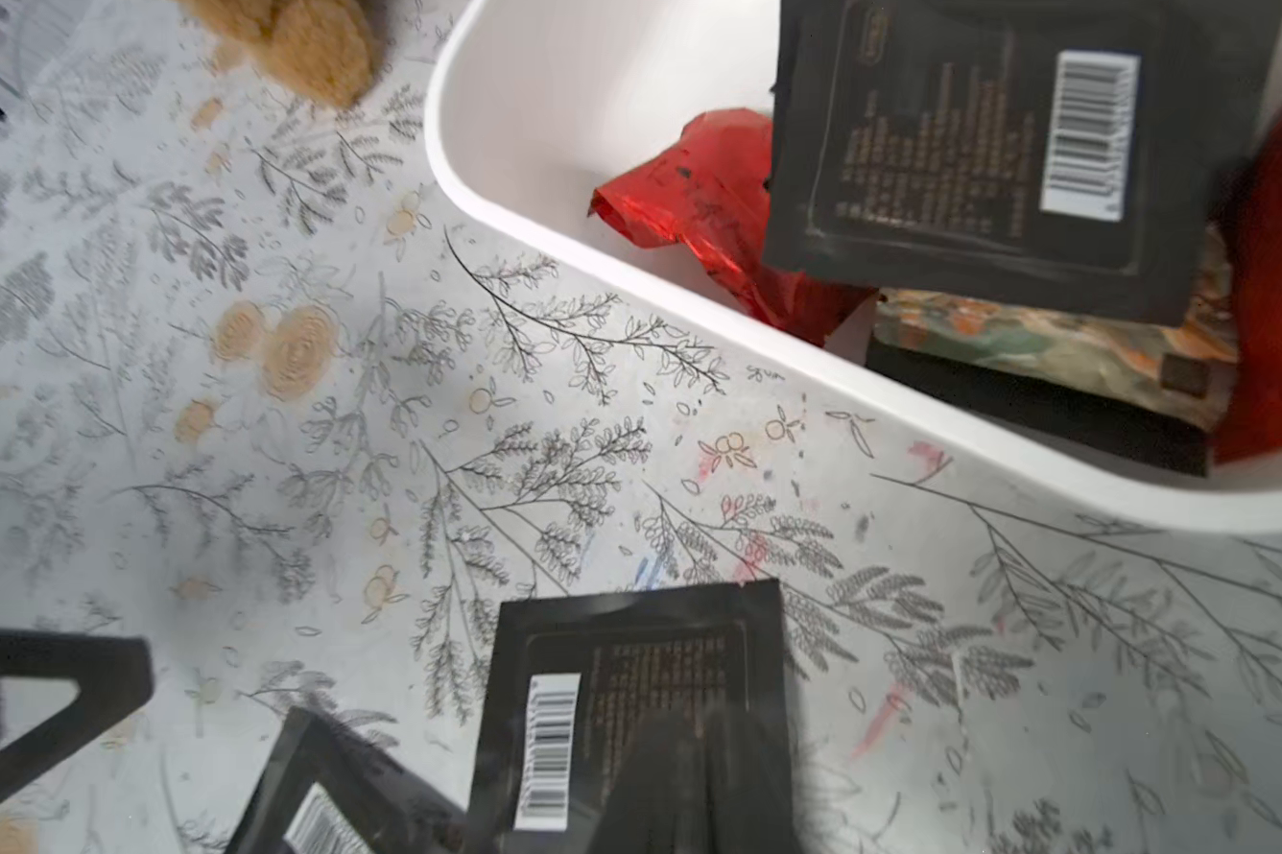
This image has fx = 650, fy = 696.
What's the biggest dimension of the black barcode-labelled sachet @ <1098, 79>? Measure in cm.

3.5

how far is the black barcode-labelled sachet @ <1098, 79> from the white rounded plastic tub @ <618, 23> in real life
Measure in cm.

16.5

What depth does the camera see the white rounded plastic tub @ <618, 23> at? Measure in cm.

24.0

